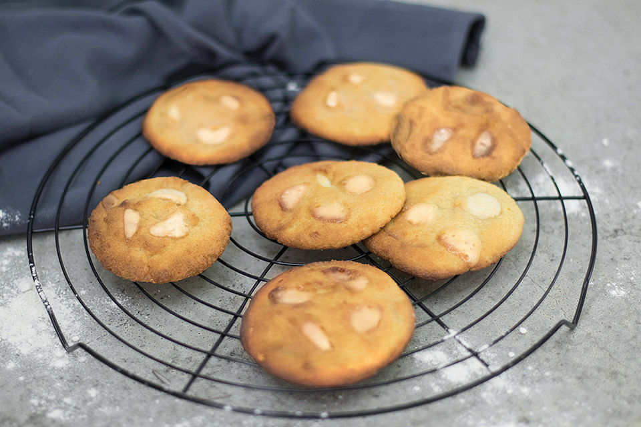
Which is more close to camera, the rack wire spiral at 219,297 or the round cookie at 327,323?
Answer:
Closer: the round cookie
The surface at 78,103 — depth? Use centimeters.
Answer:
55.3 centimeters.
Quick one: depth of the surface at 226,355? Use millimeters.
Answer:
445 millimeters or so.
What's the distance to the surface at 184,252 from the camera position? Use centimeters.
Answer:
Roughly 45.7 centimeters.
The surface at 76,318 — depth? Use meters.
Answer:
Around 0.462 meters.
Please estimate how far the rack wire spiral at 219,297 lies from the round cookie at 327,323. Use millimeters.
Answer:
~87 millimeters
